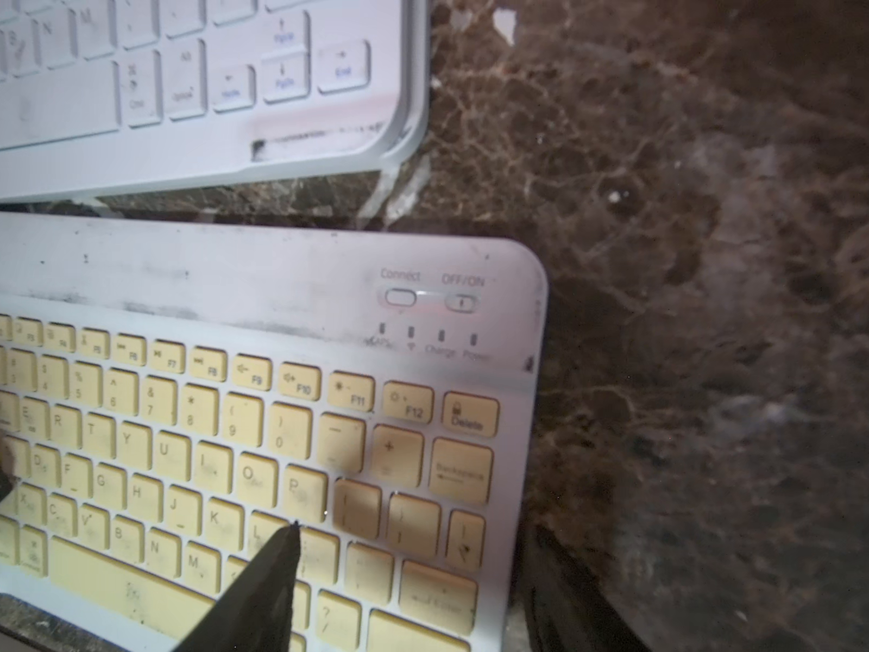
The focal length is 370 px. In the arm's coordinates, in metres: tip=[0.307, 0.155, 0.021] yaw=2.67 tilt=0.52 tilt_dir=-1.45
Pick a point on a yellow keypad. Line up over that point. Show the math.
Yellow keypad: at (301, 378)
Going straight down, the gripper lands at: (409, 543)
Gap right in the image ≈ -0.030 m
Gap up in the image ≈ 0.040 m
Image right, in the arm's axes = (cos(yaw), sin(yaw)) = (cos(2.67), sin(2.67)) = (-0.891, 0.454)
Image up, in the arm's axes = (-sin(yaw), cos(yaw)) = (-0.454, -0.891)
Move = gap right × image right + gap up × image up = -0.030 × (-0.891, 0.454) + 0.040 × (-0.454, -0.891) = (0.009, -0.049) m
New position = tip + move = (0.307, 0.155) + (0.009, -0.049) = (0.316, 0.106) m
Distance to move = √(0.009² + (-0.049)²) = 0.050 m
Lined up already (within 0.02 m)? 0.050 ≥ 0.02, so no
